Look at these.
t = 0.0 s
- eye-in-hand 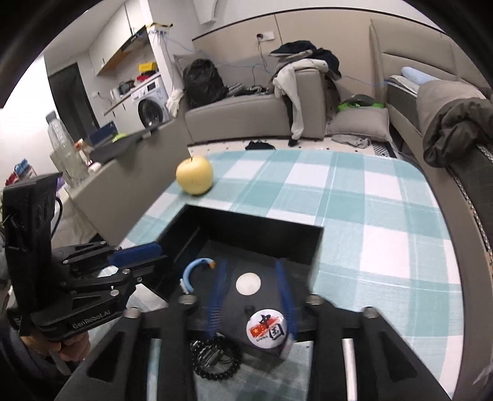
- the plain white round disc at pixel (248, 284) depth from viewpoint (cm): 21.2
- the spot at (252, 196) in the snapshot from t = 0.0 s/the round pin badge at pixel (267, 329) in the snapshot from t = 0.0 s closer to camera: round pin badge at pixel (267, 329) in the snapshot from t = 0.0 s
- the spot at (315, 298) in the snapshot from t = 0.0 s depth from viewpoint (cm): 8.0
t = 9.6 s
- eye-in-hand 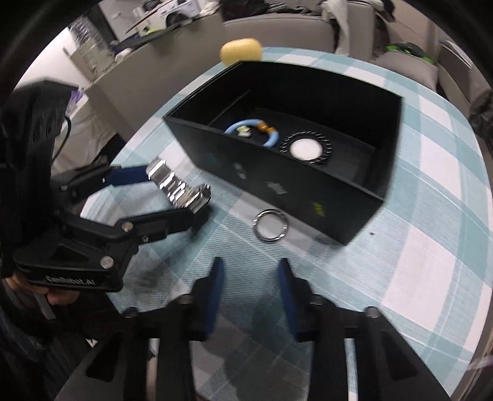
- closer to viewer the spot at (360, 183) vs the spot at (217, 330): spot at (217, 330)
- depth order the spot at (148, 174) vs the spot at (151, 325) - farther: spot at (148, 174)
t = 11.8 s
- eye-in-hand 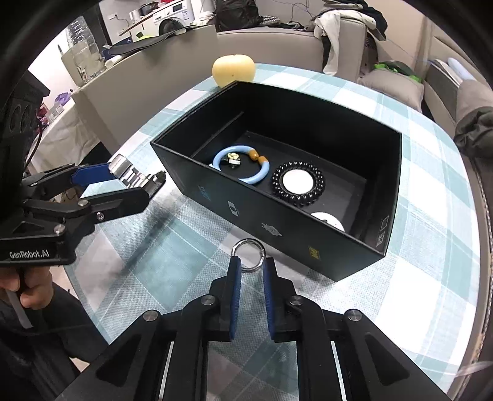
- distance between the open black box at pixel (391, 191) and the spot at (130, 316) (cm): 23.0
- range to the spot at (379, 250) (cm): 7.6
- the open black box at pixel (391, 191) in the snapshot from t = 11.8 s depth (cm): 9.4
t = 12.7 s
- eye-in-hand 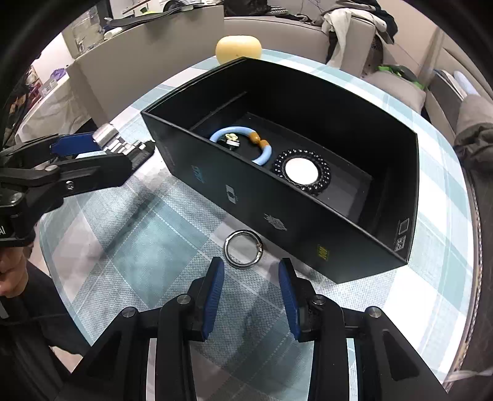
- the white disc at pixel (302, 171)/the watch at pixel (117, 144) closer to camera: watch
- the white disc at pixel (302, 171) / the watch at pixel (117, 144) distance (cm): 15.5
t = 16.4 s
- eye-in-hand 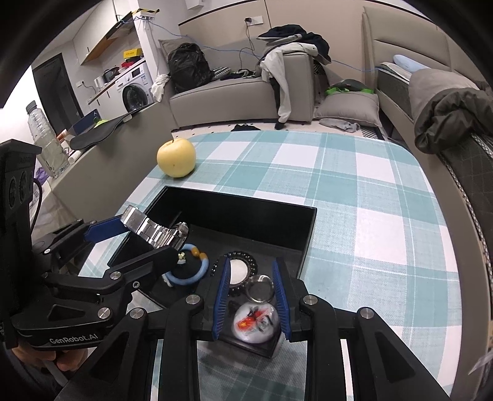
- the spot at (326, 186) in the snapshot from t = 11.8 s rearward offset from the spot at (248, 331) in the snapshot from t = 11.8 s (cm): 5.2
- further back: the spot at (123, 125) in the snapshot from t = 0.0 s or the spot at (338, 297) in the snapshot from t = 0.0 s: spot at (123, 125) in the snapshot from t = 0.0 s
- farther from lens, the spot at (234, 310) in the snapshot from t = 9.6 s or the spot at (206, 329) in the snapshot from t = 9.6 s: spot at (234, 310) in the snapshot from t = 9.6 s
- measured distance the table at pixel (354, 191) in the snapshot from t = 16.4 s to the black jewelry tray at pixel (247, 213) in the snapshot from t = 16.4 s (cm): 17.1
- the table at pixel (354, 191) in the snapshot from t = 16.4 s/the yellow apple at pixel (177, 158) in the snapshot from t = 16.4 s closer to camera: table
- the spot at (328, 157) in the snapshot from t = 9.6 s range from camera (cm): 16.1
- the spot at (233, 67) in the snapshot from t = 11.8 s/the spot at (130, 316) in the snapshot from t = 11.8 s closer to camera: spot at (130, 316) in the snapshot from t = 11.8 s
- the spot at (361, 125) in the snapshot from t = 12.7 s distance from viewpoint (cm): 13.0
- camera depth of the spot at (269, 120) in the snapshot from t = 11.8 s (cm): 19.1
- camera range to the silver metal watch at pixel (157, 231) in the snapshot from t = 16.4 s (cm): 14.6
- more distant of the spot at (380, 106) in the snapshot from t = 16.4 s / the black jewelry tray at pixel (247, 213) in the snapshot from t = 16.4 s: spot at (380, 106) in the snapshot from t = 16.4 s
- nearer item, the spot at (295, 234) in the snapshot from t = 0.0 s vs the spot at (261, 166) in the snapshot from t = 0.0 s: spot at (295, 234) in the snapshot from t = 0.0 s
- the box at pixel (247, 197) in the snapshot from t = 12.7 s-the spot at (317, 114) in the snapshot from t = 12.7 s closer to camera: box at pixel (247, 197) in the snapshot from t = 12.7 s
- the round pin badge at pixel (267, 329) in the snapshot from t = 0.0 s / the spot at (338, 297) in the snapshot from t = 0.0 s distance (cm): 8.4
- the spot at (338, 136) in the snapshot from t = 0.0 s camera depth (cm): 115.7
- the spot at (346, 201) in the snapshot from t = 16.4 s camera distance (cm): 24.0
